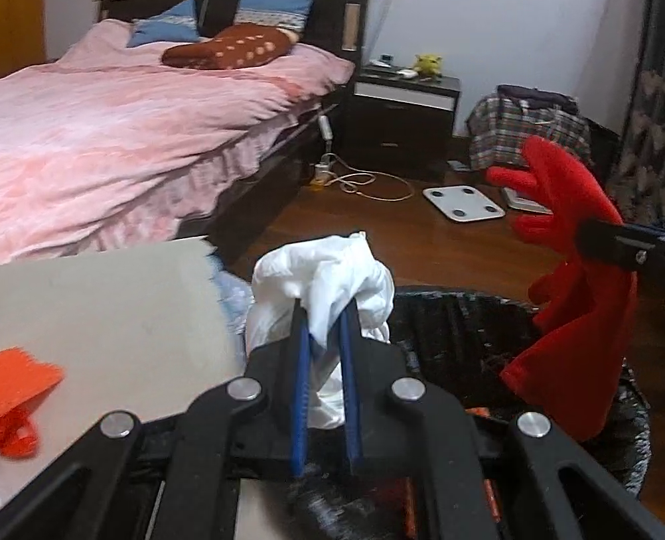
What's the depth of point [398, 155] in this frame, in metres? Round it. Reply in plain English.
Its depth is about 1.9 meters.
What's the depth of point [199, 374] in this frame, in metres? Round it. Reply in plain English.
Its depth is about 0.3 meters.
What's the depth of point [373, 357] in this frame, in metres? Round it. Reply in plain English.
Its depth is about 0.1 meters.
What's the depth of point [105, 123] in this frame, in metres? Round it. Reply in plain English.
Its depth is about 0.8 meters.
